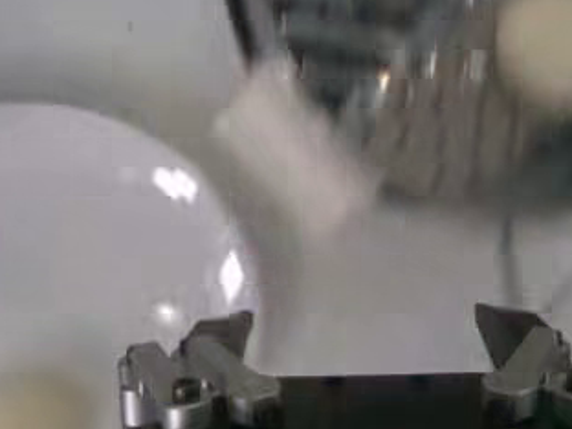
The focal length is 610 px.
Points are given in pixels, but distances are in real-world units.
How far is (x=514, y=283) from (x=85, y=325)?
368 mm

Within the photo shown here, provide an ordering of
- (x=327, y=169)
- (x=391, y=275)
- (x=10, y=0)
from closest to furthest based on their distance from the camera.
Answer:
1. (x=327, y=169)
2. (x=10, y=0)
3. (x=391, y=275)

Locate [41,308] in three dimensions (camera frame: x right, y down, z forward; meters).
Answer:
(-0.176, 0.068, 0.465)

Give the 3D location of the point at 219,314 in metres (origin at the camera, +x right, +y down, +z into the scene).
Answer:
(-0.050, 0.077, 0.483)

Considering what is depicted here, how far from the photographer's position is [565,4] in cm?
33.9

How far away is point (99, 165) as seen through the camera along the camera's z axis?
446 millimetres

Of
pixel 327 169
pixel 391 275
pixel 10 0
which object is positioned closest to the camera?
pixel 327 169

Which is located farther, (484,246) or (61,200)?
(484,246)

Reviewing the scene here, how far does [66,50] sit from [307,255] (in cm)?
23.5

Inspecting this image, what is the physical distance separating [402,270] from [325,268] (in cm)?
6.9

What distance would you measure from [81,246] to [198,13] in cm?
19.1

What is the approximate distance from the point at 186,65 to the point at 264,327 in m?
0.22

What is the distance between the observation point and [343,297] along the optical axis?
0.52 metres

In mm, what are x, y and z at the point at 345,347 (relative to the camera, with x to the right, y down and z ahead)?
(52, 113, 523)

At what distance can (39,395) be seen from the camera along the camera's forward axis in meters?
0.47

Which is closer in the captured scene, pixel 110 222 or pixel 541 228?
pixel 110 222

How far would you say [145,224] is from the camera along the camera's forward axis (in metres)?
0.47

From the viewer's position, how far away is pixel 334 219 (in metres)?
0.31

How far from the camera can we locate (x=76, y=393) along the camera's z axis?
1.579 ft

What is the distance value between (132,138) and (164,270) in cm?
10.4

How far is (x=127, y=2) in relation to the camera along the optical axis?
17.46 inches

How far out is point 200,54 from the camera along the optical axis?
460mm
